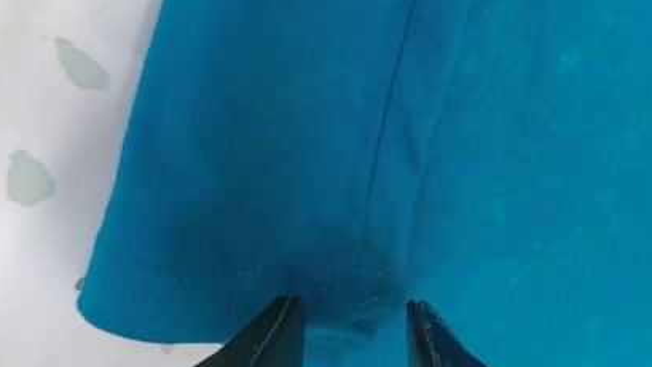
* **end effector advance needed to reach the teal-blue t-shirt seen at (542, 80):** 3.0 cm
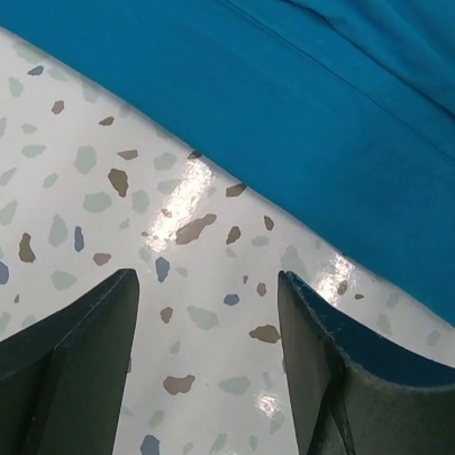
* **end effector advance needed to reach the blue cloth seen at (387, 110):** 18.0 cm
